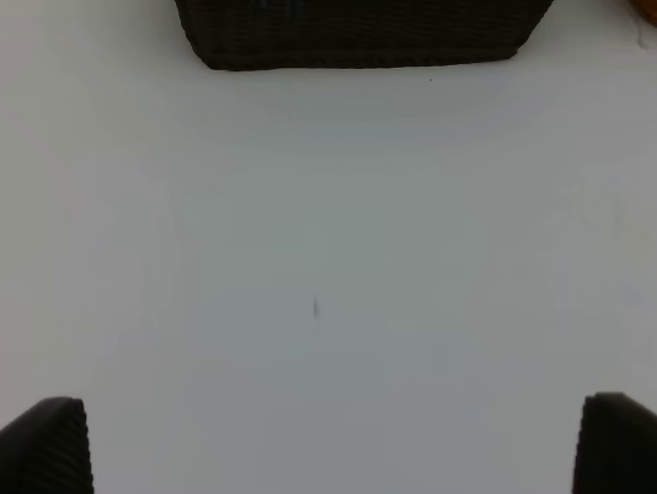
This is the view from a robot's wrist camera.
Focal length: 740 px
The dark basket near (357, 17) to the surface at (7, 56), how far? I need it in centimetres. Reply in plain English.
The 3D distance between the dark basket near (357, 17) and the surface at (7, 56) comes to 24.7 centimetres.
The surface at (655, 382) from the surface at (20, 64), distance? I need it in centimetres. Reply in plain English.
The surface at (655, 382) and the surface at (20, 64) are 45.4 centimetres apart.
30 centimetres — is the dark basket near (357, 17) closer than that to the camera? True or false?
false
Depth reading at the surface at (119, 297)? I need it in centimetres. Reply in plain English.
From the lens, the surface at (119, 297) is about 42.2 centimetres away.
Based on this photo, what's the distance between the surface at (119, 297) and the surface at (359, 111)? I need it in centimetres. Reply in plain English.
The actual distance between the surface at (119, 297) and the surface at (359, 111) is close to 21.2 centimetres.
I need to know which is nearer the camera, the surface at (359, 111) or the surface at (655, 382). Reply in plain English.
In the comparison between the surface at (359, 111) and the surface at (655, 382), the closer to the camera is the surface at (655, 382).
